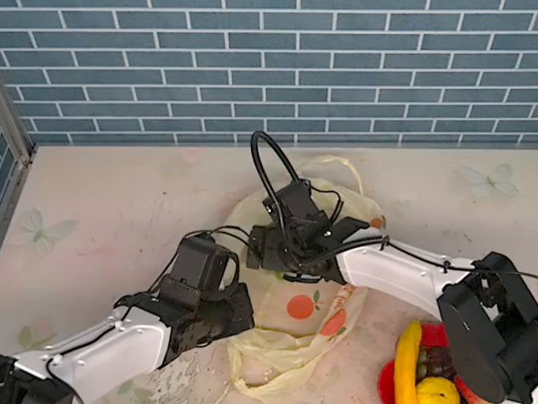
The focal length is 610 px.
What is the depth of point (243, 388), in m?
0.863
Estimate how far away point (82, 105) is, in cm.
119.5
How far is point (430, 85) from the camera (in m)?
1.156
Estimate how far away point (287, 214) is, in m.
0.825
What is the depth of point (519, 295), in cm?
63.0
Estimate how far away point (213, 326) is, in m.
0.785
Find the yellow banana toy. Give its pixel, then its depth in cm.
(406, 356), 87.2 cm
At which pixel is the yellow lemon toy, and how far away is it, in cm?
(439, 399), 84.4 cm
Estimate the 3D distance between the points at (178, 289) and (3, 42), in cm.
64.3
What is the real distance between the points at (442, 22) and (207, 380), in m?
0.706
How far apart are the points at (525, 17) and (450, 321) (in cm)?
67.2
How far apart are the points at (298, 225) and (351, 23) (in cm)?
42.0
